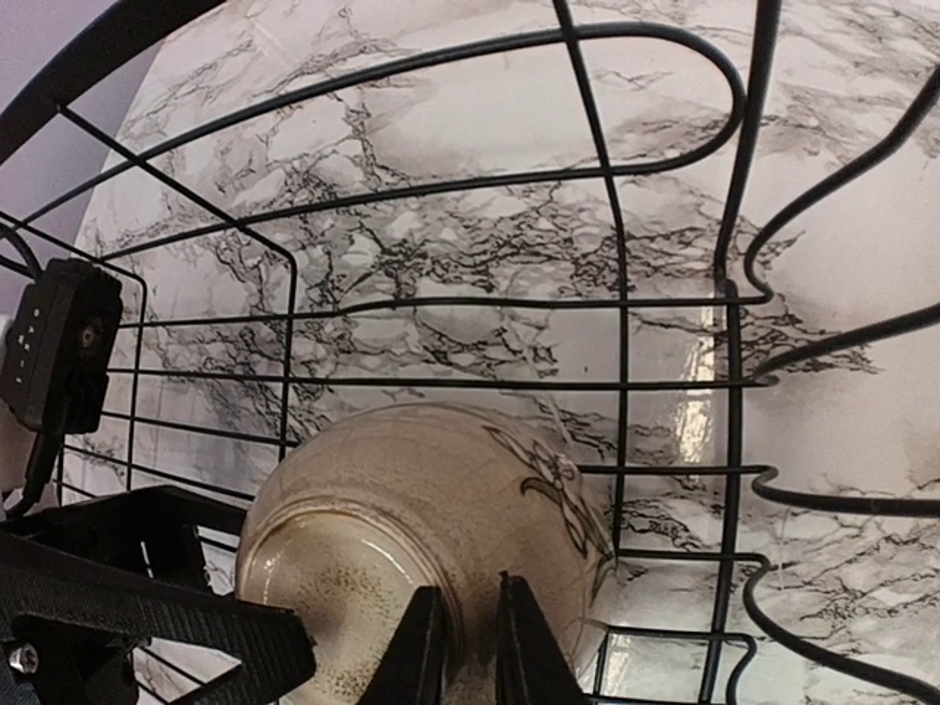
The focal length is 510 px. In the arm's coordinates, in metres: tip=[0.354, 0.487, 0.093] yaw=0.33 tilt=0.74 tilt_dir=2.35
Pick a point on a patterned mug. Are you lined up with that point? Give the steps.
Patterned mug: at (403, 498)
Spot straight below the gripper: (548, 536)
Offset right in the image ≈ -0.015 m
Offset up in the image ≈ 0.022 m
Image right, in the arm's axes = (cos(yaw), sin(yaw)) = (cos(0.33), sin(0.33)) = (0.946, 0.324)
Image up, in the arm's axes = (-sin(yaw), cos(yaw)) = (-0.324, 0.946)
Move = offset right × image right + offset up × image up = -0.015 × (0.946, 0.324) + 0.022 × (-0.324, 0.946) = (-0.021, 0.016) m
New position = tip + move = (0.354, 0.487) + (-0.021, 0.016) = (0.333, 0.503) m
Distance to move = √((-0.021)² + 0.016²) = 0.026 m
Lined up (within 0.02 m)? 0.026 ≥ 0.02, so no
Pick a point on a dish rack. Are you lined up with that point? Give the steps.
Dish rack: at (132, 25)
Spot straight below the gripper: (548, 536)
Offset right in the image ≈ -0.051 m
Offset up in the image ≈ 0.116 m
Image right, in the arm's axes = (cos(yaw), sin(yaw)) = (cos(0.33), sin(0.33)) = (0.946, 0.324)
Image up, in the arm's axes = (-sin(yaw), cos(yaw)) = (-0.324, 0.946)
Move = offset right × image right + offset up × image up = -0.051 × (0.946, 0.324) + 0.116 × (-0.324, 0.946) = (-0.086, 0.093) m
New position = tip + move = (0.354, 0.487) + (-0.086, 0.093) = (0.268, 0.580) m
Distance to move = √((-0.086)² + 0.093²) = 0.127 m
Lined up (within 0.02 m)? 0.127 ≥ 0.02, so no
